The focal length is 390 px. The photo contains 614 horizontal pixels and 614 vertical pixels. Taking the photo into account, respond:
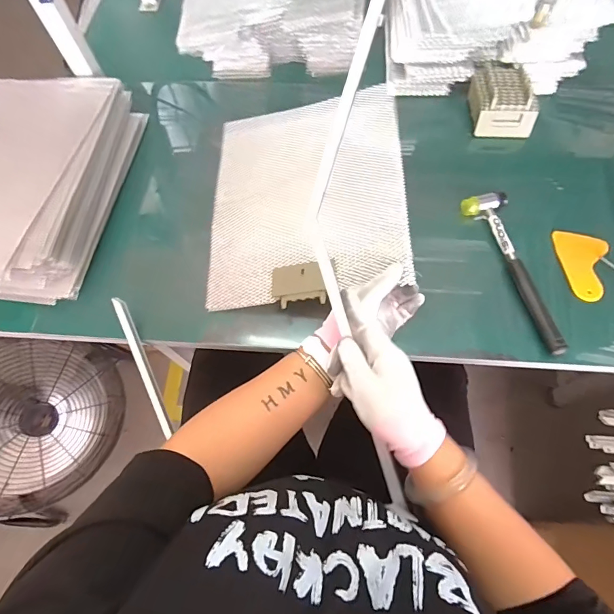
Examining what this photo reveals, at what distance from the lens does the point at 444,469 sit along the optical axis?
1.188 ft

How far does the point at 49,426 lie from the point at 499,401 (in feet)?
4.104

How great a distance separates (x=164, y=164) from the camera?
46.62 inches

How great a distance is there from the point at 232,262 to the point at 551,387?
3.472ft

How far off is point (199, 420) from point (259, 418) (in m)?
0.063

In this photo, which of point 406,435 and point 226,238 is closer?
point 406,435

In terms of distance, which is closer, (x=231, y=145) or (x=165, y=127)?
(x=231, y=145)

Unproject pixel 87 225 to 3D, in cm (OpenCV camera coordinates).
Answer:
(-31.0, -11.5, 55.4)

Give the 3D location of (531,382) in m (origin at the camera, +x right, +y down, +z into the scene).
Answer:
(0.684, 0.229, 1.194)

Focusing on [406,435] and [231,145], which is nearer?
[406,435]

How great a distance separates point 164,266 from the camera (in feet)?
4.259

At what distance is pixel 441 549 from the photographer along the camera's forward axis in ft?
0.993

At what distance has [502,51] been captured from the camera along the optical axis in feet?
2.114

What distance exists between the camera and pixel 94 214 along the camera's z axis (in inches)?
22.23

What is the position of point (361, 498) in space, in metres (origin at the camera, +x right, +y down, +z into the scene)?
(0.048, 0.169, 0.345)

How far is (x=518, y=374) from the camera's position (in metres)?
1.222

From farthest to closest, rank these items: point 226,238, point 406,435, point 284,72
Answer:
point 284,72, point 226,238, point 406,435

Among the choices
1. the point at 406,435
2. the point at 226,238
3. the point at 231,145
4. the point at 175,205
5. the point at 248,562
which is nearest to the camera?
the point at 248,562

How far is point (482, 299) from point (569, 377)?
31.5 centimetres

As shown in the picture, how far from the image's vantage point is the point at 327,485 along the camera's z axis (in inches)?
14.58

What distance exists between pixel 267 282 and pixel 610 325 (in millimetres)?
558

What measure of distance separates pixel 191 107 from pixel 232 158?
546 mm

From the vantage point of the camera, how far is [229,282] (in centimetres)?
53.5
